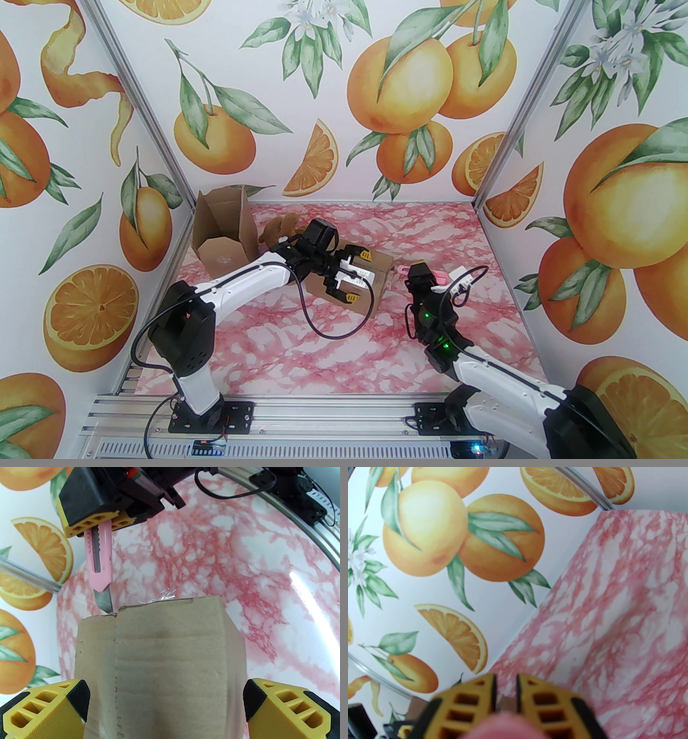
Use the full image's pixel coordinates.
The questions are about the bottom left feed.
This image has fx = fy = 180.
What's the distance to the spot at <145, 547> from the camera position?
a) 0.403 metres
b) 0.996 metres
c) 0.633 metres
a
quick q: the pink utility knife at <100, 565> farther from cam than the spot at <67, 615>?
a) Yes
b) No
b
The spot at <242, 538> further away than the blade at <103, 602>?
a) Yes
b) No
a
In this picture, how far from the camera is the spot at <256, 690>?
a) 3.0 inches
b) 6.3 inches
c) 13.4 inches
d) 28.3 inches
a
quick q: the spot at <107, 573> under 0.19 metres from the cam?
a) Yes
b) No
a
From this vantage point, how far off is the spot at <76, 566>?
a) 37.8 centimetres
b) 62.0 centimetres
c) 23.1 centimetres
b
